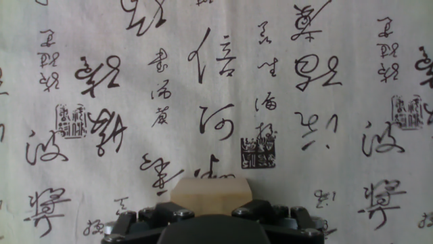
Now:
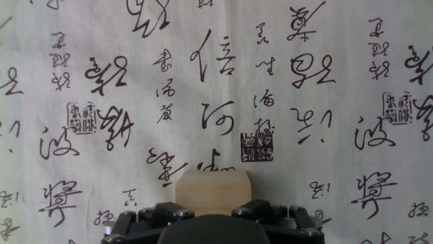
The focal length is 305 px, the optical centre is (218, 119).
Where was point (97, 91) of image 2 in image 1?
[88, 93]
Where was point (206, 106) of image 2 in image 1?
[204, 109]
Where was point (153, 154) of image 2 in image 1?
[147, 160]
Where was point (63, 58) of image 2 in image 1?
[52, 57]
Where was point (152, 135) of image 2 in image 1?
[146, 140]
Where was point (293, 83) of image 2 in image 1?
[297, 86]
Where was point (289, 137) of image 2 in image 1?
[292, 142]
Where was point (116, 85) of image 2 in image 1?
[108, 86]
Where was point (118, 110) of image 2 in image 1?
[110, 112]
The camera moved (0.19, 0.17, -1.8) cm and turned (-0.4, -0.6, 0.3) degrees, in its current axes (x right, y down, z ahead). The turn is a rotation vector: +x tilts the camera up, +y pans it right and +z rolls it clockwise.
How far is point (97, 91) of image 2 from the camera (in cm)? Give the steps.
Match in image 1: (88, 93)
Lens distortion: small
With the camera's turn undone = (88, 93) rotated by (0.4, 0.6, -0.3) degrees = (92, 92)
Parallax in x = 92 - 97 = -5 px, too small to triangulate
Estimated depth ≈ 29.7 cm
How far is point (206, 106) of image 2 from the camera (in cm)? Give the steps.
Match in image 1: (204, 109)
Lens distortion: small
With the camera's turn undone = (204, 109) rotated by (0.4, 0.6, -0.3) degrees = (207, 107)
Parallax in x = 207 - 206 = 1 px, too small to triangulate
Estimated depth ≈ 29.6 cm
